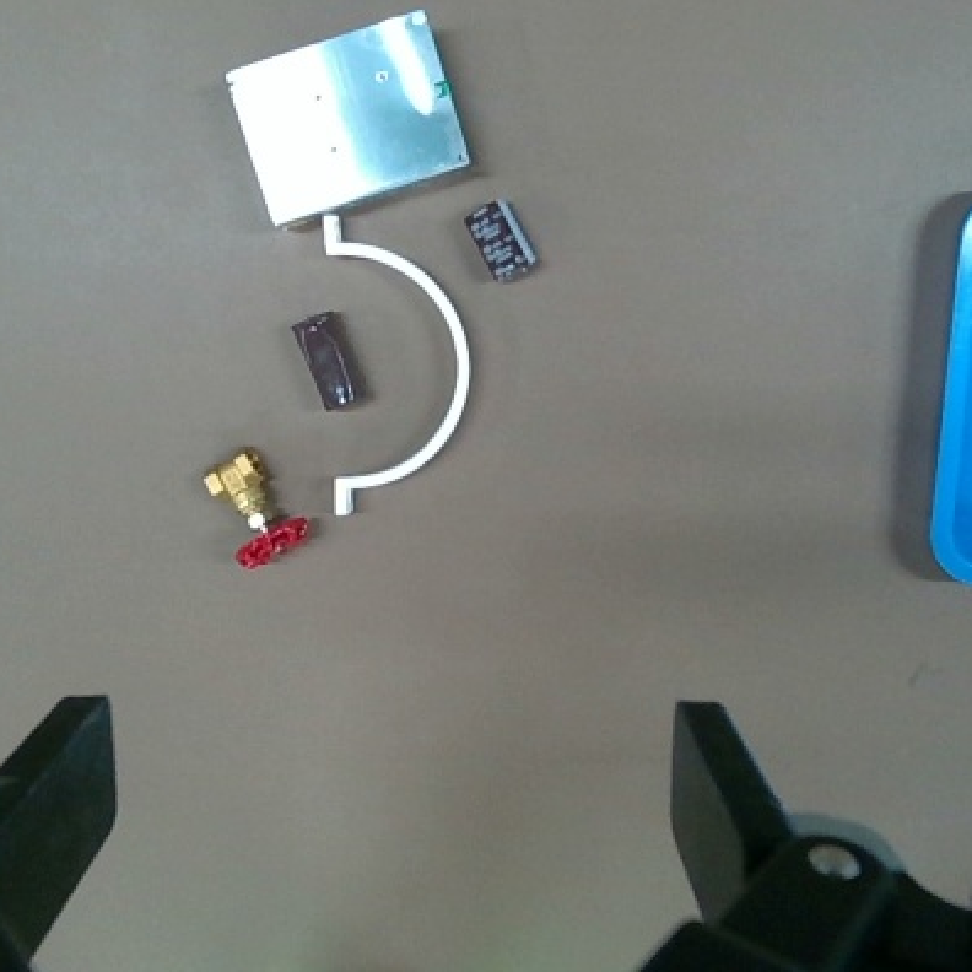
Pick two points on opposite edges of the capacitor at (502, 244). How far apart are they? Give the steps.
Actual size ≈ 5.4 cm
Edge pixels: (482, 204), (520, 279)
Size in pixels = √((520 - 482)² + (279 - 204)²) = 84 px
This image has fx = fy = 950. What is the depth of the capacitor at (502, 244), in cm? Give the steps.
Distance from the camera = focal length × actual size / size in pixels = 950 × 5.4 / 84 = 61.1 cm
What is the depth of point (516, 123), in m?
0.627
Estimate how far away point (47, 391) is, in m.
0.649
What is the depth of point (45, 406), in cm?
65.0
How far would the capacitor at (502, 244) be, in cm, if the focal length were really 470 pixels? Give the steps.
Distance from the camera = focal length × actual size / size in pixels = 470 × 5.4 / 84 = 30.2 cm
